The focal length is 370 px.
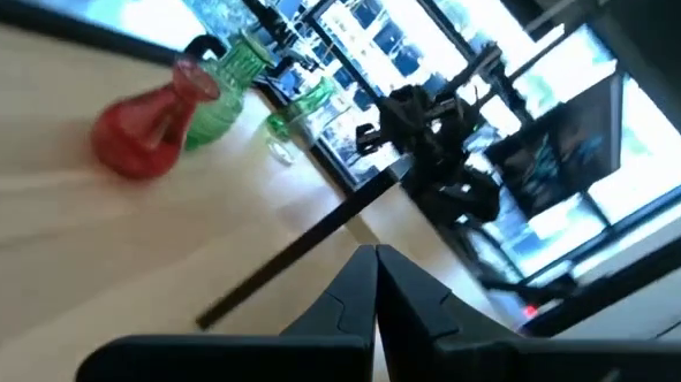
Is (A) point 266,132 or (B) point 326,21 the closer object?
(A) point 266,132

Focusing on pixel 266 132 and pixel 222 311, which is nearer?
pixel 222 311

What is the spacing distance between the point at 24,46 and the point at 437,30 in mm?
3408

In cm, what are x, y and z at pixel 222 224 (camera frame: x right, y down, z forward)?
(-11.7, 3.4, 37.1)

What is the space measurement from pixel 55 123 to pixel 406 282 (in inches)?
12.47

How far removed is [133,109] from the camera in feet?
0.927

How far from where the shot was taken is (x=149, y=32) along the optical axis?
510 mm

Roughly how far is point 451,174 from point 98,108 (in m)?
0.564

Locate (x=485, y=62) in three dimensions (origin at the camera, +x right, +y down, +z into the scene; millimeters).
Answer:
(464, -411, 1195)

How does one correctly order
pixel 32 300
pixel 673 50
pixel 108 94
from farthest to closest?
pixel 673 50 > pixel 108 94 > pixel 32 300

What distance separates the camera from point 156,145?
0.292 meters

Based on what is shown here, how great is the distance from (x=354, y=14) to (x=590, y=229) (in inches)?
115.68

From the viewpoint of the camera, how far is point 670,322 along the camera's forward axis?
3.250 meters

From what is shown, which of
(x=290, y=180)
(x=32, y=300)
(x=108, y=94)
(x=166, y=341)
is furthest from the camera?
(x=290, y=180)

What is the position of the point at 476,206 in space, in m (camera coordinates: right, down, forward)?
(0.305, 0.035, 0.839)

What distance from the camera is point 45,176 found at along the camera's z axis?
0.807 feet

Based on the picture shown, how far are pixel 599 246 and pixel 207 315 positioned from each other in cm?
405.8

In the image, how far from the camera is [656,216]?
10.757 feet

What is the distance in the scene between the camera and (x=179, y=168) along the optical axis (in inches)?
14.66

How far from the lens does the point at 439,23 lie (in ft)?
10.623

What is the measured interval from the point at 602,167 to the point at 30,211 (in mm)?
1477

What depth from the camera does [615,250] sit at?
3.393m

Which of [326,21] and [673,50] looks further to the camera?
[326,21]
